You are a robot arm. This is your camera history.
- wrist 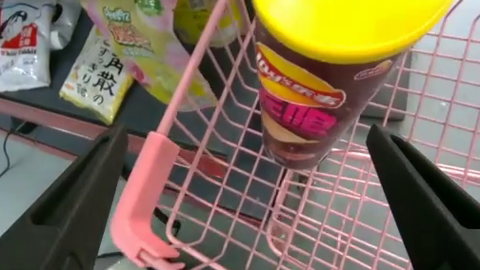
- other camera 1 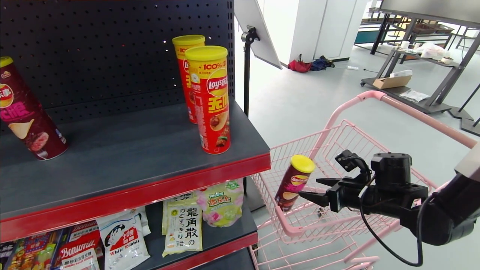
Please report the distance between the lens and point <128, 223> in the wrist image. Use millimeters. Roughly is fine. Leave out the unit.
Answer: 187
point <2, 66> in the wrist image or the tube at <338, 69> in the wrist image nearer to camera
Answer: tube at <338, 69> in the wrist image
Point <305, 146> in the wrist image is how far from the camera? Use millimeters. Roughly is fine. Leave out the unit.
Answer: 216
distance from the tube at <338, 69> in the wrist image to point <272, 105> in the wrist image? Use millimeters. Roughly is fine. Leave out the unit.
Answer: 70
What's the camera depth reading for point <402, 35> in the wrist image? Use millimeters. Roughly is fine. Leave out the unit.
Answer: 100
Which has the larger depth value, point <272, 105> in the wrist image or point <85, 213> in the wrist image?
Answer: point <272, 105> in the wrist image
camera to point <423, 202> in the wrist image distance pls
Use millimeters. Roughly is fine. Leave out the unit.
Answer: 89
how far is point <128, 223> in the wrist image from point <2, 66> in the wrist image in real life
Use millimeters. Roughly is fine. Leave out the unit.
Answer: 584
